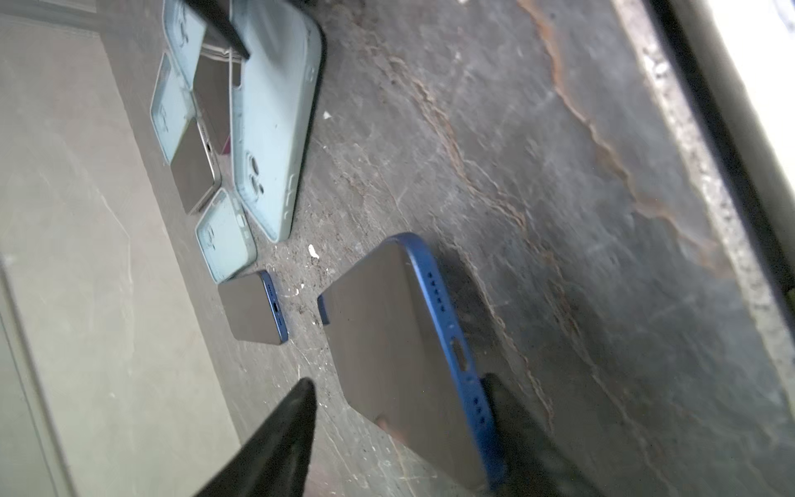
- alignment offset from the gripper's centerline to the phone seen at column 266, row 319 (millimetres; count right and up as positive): -129, -108
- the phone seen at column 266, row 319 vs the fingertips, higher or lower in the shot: higher
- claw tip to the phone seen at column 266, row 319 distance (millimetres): 228
